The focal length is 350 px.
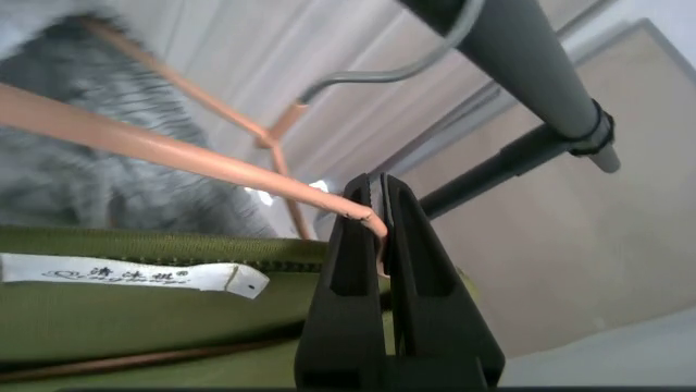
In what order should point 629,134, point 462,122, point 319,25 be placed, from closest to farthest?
point 319,25 → point 629,134 → point 462,122

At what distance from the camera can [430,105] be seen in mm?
1328

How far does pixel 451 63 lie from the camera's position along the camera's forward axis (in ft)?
3.741

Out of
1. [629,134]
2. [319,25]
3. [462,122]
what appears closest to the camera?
[319,25]

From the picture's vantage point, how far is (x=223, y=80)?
0.881 meters

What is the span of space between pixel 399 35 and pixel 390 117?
410 millimetres

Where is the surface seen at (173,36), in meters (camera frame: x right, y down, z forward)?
(-0.357, -0.325, 0.730)

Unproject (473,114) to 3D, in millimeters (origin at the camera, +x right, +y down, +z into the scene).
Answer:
(497, -302, 1360)

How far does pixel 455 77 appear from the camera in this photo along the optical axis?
122.2 centimetres

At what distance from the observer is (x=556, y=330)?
111.0 cm

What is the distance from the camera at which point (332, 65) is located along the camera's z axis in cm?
95.5

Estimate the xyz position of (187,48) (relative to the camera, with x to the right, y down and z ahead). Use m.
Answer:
(-0.343, -0.314, 0.765)

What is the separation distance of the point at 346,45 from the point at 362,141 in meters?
0.549

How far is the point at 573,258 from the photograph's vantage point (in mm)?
1089

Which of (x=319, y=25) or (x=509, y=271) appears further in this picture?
(x=509, y=271)

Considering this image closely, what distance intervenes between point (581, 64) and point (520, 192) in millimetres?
435

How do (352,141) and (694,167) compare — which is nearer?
(694,167)

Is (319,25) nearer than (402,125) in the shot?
Yes

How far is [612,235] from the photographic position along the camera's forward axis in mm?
1035

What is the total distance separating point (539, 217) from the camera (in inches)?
45.32

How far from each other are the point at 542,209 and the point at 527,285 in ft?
0.844

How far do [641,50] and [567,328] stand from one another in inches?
33.72

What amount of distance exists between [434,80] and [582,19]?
1.558 ft
